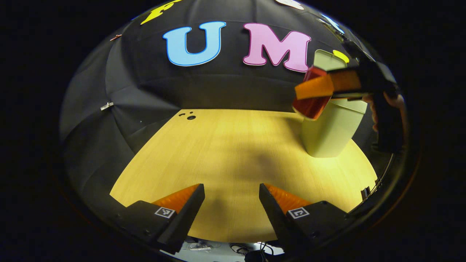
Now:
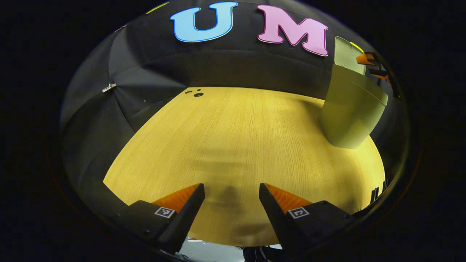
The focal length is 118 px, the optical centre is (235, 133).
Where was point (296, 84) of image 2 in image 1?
[279, 102]
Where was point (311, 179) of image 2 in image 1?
[294, 185]
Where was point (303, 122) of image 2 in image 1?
[286, 137]
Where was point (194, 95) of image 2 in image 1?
[187, 118]
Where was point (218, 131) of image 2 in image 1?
[212, 150]
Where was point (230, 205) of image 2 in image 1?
[227, 209]
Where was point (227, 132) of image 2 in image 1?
[219, 151]
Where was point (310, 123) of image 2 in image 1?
[292, 138]
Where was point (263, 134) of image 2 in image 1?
[250, 151]
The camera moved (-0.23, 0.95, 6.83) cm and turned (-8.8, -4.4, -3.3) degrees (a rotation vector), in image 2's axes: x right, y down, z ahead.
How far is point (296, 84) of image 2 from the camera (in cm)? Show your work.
In image 1: (279, 102)
Lens distortion: too large to triangulate
Estimated depth ≈ 53.2 cm
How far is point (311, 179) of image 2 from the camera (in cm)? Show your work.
In image 1: (294, 185)
Lens distortion: too large to triangulate
Estimated depth ≈ 21.9 cm
